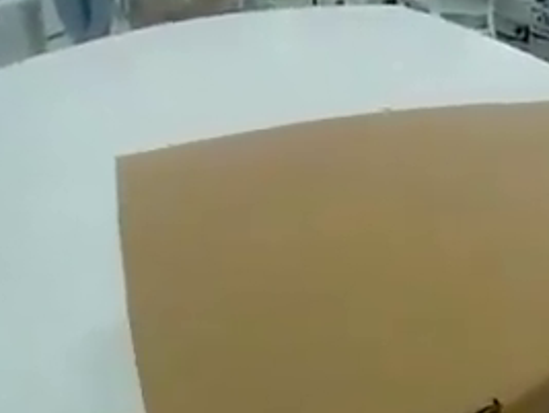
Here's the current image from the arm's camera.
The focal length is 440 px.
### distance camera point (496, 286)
The depth is 12.1 centimeters.

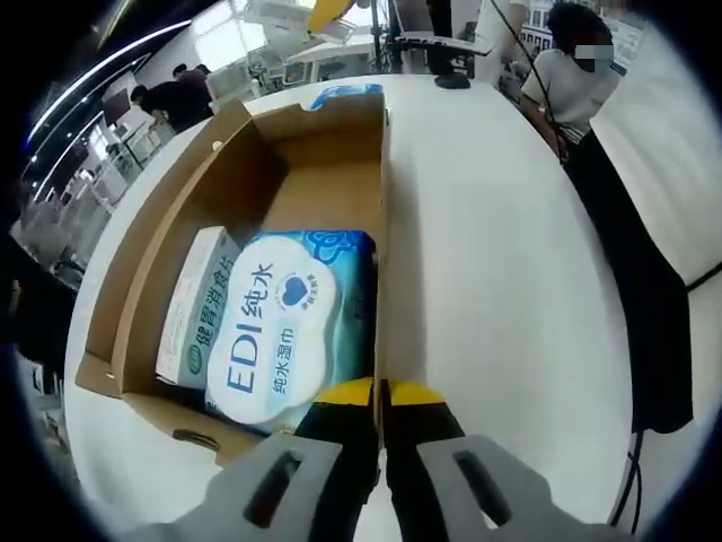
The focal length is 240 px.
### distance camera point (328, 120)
The depth is 21.0 centimeters.

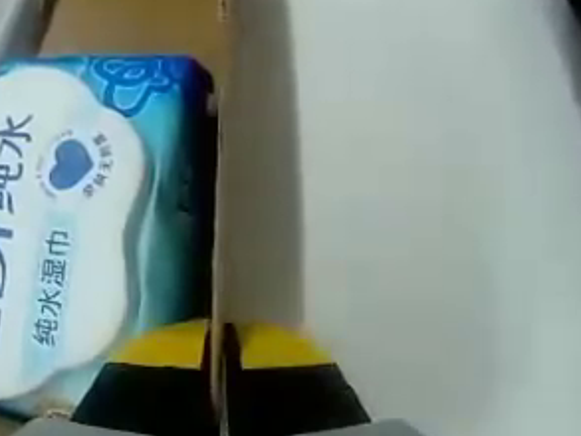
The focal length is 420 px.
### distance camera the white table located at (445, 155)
The depth is 19.6 centimeters.

